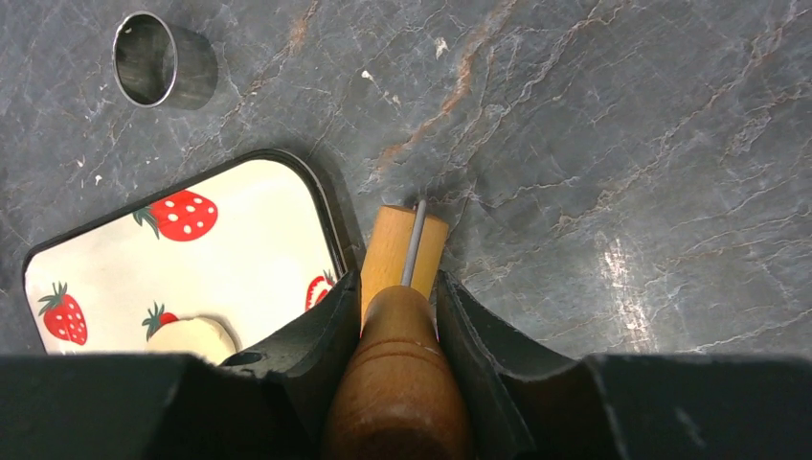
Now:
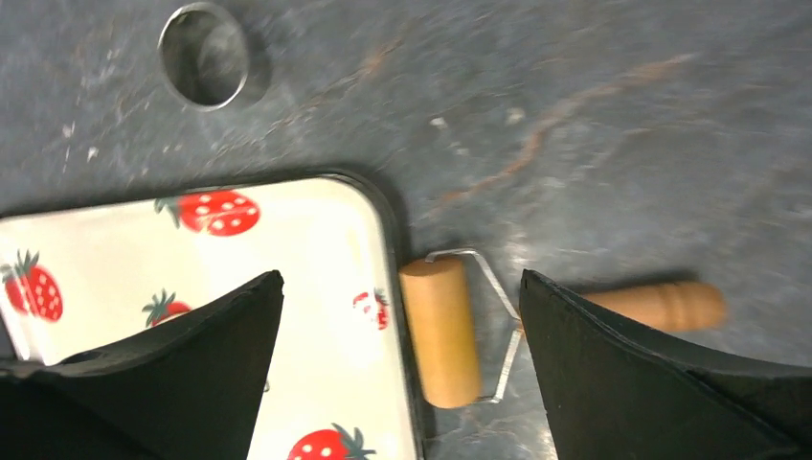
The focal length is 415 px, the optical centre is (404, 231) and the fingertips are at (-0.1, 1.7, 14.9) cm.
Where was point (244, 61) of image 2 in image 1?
[175, 52]
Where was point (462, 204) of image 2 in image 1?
[406, 157]
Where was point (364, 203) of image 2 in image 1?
[299, 178]
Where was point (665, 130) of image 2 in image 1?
[615, 15]
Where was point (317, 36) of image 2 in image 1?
[248, 22]
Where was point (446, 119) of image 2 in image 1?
[373, 69]
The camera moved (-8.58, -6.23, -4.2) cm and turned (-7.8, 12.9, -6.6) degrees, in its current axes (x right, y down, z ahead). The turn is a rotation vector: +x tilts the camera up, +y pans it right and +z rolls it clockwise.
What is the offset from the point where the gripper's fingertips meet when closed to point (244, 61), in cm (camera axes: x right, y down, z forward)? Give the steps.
Same point in image 1: (175, 52)
Lens distortion: small
With the camera's turn undone = (175, 52) rotated by (7.8, -12.9, 6.6) degrees = (38, -99)
Parallax in x = 38 - 244 = -206 px
Pixels from centre = 38 - 404 = -366 px
Depth = (focal length * move right - pixels from centre * move ahead) / parallax = (415 * (-8.58) - (-366) * (-4.2)) / (-206) = (-3560.7 - 1537.2) / (-206) = -5097.9 / (-206) = 24.7 cm
Right of the camera = (x - centre x) * depth / focal length = (244 - 404) * 24.7 / 415 = -9.5 cm
Down from the camera = (y - centre y) * depth / focal length = (61 - 231) * 24.7 / 415 = -10.1 cm
Offset = (right, down, depth) - fingertips = (-9.5, -10.1, 24.7) - (-0.1, 1.7, 14.9) = (-9.4, -11.8, 9.8) cm
Between the fingers? no
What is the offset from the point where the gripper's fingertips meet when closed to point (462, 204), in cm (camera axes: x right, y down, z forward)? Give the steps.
Same point in image 1: (406, 157)
Lens distortion: small
With the camera's turn undone = (406, 157) rotated by (7.8, -12.9, 6.6) degrees = (322, 90)
Parallax in x = 322 - 462 = -140 px
Pixels from centre = 322 - 404 = -82 px
Depth = (focal length * move right - pixels from centre * move ahead) / parallax = (415 * (-8.58) - (-82) * (-4.2)) / (-140) = (-3560.7 - 344.4) / (-140) = -3905.1 / (-140) = 27.9 cm
Right of the camera = (x - centre x) * depth / focal length = (462 - 404) * 27.9 / 415 = 3.9 cm
Down from the camera = (y - centre y) * depth / focal length = (204 - 231) * 27.9 / 415 = -1.8 cm
Offset = (right, down, depth) - fingertips = (3.9, -1.8, 27.9) - (-0.1, 1.7, 14.9) = (4.0, -3.5, 13.0) cm
Between the fingers? no
